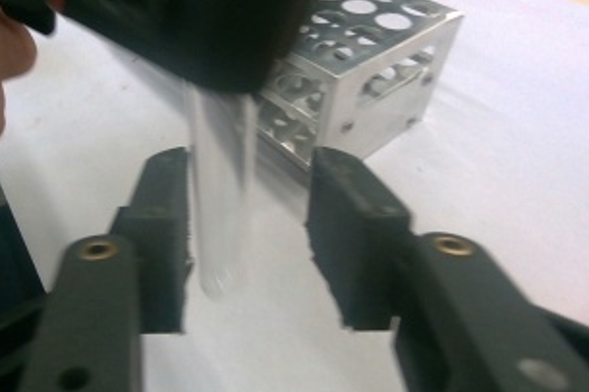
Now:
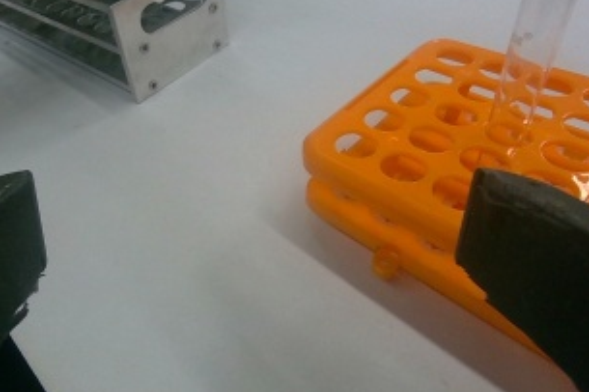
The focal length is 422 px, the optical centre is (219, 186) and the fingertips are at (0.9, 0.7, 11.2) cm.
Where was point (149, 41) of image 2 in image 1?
[355, 119]
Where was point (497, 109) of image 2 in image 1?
out of view
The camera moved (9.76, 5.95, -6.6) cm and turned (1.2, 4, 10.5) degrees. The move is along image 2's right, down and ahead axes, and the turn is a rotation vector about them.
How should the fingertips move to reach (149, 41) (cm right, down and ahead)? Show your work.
Match in image 1: (355, 119)
Lens distortion: small
Without the rotation = (355, 119) rotated by (-1.2, -4, -10.5) degrees = (310, 109)
Parallax in x = 310 − 149 = 161 px
Pixels from centre = 310 − 219 = 91 px
Depth = (focal length × move right − pixels from centre × move ahead) / parallax = (422 × 9.76 − 91 × (-6.6)) / 161 = (4118.72 − (-600.6)) / 161 = 4719.32 / 161 = 29.3 cm
Right of the camera = (x − centre x) × depth / focal length = (149 − 219) × 29.3 / 422 = -4.9 cm
Down from the camera = (y − centre y) × depth / focal length = (41 − 186) × 29.3 / 422 = -10.1 cm
From the fingertips = (right, down, depth) − fingertips = (-4.9, -10.1, 29.3) − (0.9, 0.7, 11.2) = (-5.8, -10.8, 18.1) cm
Would the fingertips close on that exact spot? no
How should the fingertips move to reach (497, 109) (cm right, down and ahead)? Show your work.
Match in image 1: out of view, so can't triangulate
Estimated depth ≈ 17.2 cm
Right of the camera ≈ 11.5 cm
Down from the camera ≈ -3.2 cm
From the fingertips = (right, down, depth) − fingertips = (11.5, -3.2, 17.2) − (0.9, 0.7, 11.2) = (10.6, -3.9, 6.0) cm
Would the fingertips close on that exact spot? no
